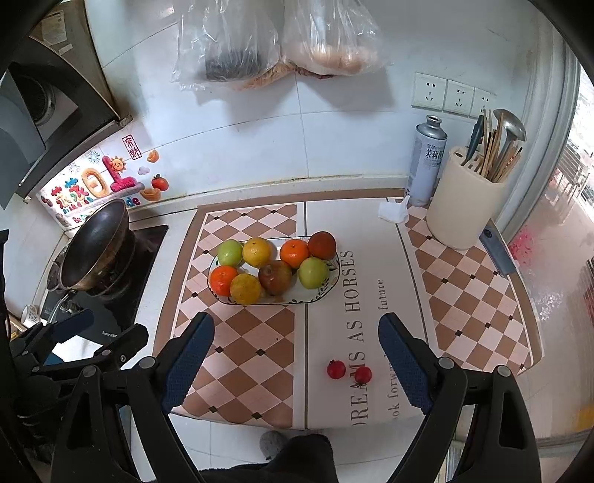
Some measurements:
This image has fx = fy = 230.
Distance of point (211, 356) from the lens?
A: 384 millimeters
B: 191 millimeters
C: 271 millimeters
A
Depth reading at the white oval plate at (327, 288)?
A: 1437 millimeters
B: 226 millimeters
C: 776 millimeters
D: 419 millimeters
D
How far does the camera sit from the cream utensil holder at (462, 208)?
A: 1245 millimeters
B: 372 millimeters
C: 556 millimeters
D: 832 millimeters
B
Distance from camera: which is greater, the spray can at (427, 164) or the crumpled tissue at (394, 214)?
A: the crumpled tissue
B: the spray can
A
